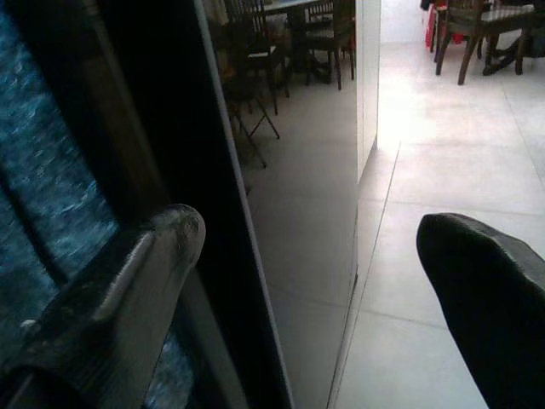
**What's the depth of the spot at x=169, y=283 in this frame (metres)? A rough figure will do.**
0.08 m.

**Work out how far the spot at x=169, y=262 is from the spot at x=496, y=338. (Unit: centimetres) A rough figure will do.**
7 cm.

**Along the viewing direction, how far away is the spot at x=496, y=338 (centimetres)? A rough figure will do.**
7 cm.

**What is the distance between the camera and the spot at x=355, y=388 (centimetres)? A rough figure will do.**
81 cm.

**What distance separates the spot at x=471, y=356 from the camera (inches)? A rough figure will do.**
3 in.

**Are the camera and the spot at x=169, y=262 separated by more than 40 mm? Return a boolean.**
True

